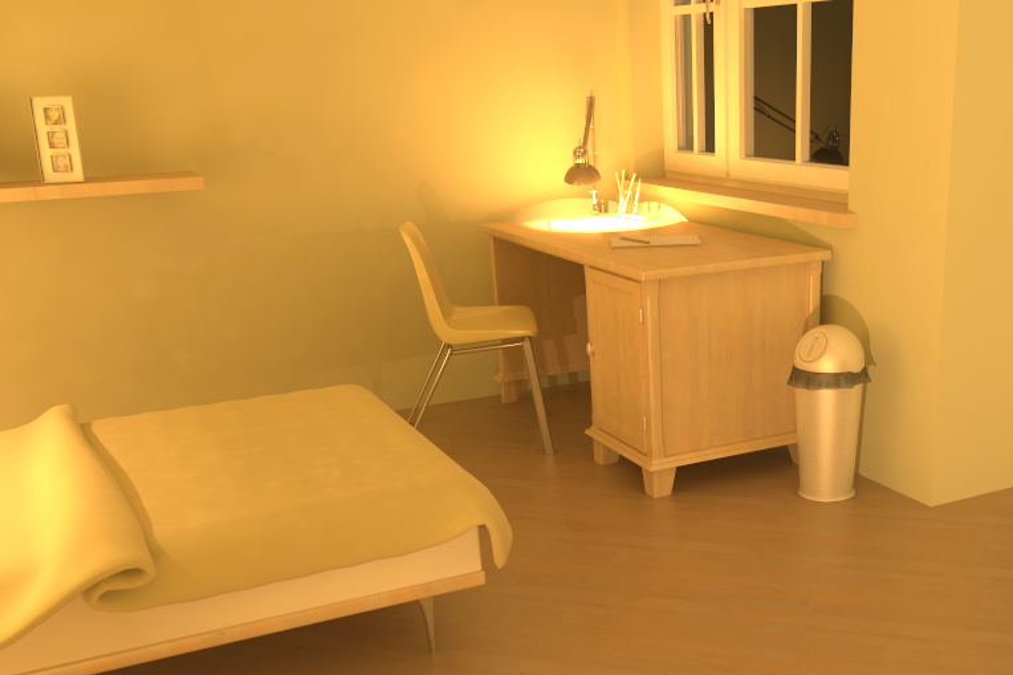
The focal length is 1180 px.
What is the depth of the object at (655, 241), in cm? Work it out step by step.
Edges: (610, 242), (700, 239)
Physical size ≈ 30.5 cm
Apparent size = √((700 - 610)² + (242 - 239)²) = 90 px
Distance = focal length × physical size / apparent size = 1180 × 30.5 / 90 = 399.9 cm
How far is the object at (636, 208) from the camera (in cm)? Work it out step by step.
Edges: (617, 205), (660, 205)
Physical size ≈ 16.8 cm
Apparent size = 660 - 617 = 43 px
Distance = focal length × physical size / apparent size = 1180 × 16.8 / 43 = 461.0 cm
